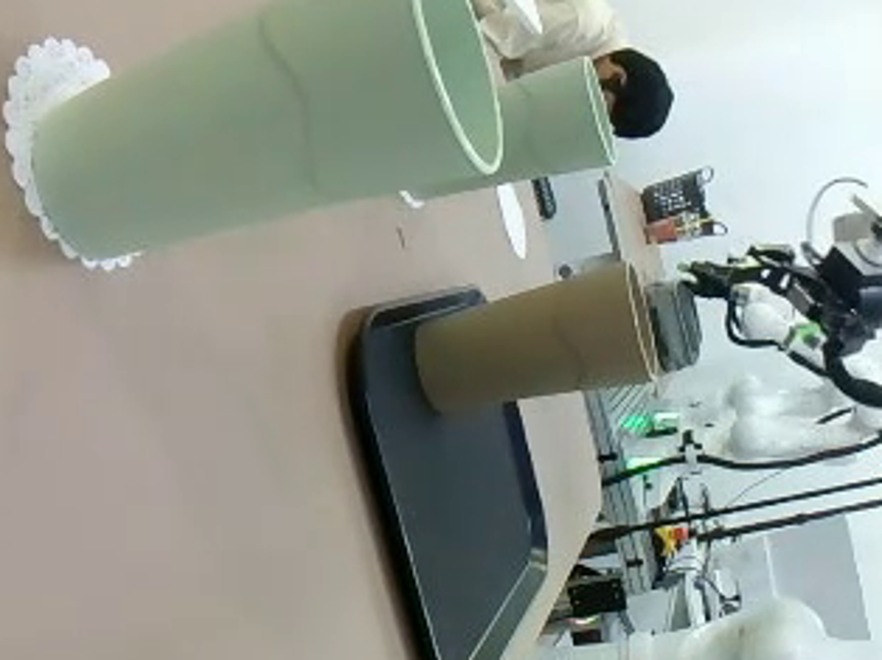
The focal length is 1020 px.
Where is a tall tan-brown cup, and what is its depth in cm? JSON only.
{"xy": [565, 335], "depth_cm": 64.7}
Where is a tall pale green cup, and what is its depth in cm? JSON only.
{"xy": [551, 110], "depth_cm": 69.7}
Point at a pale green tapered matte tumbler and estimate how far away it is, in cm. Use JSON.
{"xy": [352, 88], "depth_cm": 28.6}
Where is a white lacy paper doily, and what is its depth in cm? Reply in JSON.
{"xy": [54, 68], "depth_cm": 35.0}
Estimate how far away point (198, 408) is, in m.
0.427
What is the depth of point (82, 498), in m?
0.334
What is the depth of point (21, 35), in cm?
33.1
